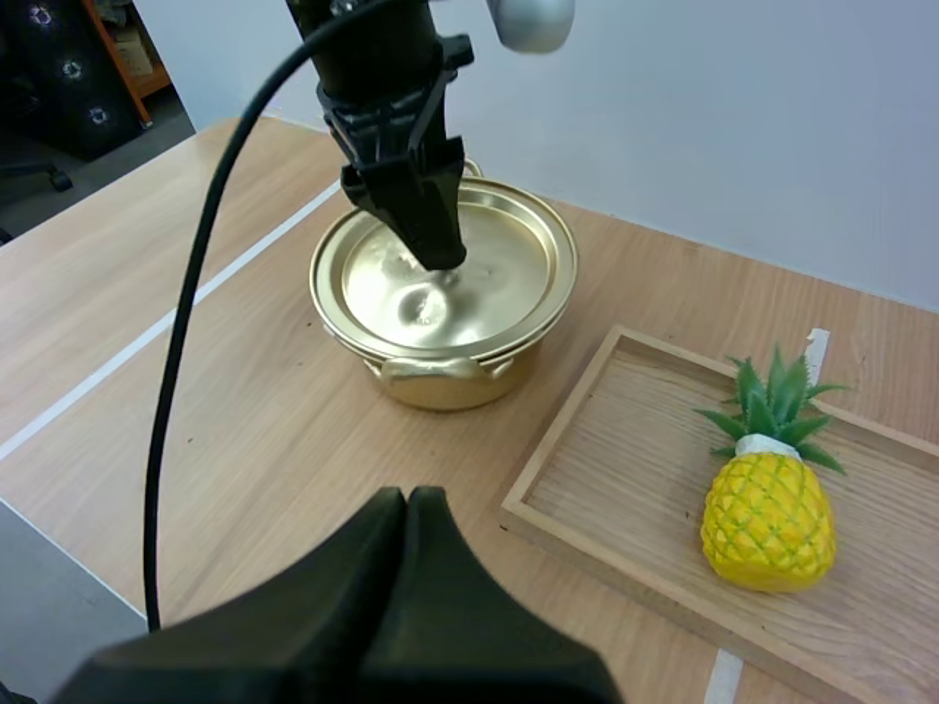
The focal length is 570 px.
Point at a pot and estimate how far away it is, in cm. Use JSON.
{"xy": [448, 341], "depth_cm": 32.7}
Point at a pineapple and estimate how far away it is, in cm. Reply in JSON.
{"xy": [768, 527], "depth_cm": 25.5}
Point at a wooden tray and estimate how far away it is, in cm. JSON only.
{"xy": [611, 490], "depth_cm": 33.1}
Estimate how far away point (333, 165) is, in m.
0.59
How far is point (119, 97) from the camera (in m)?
2.09
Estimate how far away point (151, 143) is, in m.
2.18
